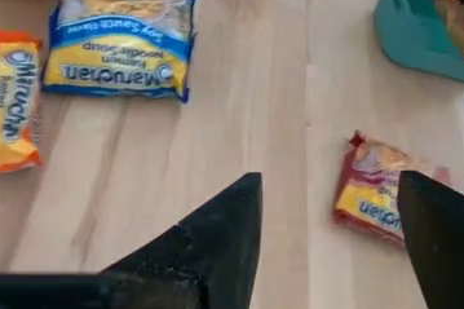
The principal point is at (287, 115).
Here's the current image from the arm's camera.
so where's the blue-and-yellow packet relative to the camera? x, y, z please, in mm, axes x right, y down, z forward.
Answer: (-149, -73, 373)
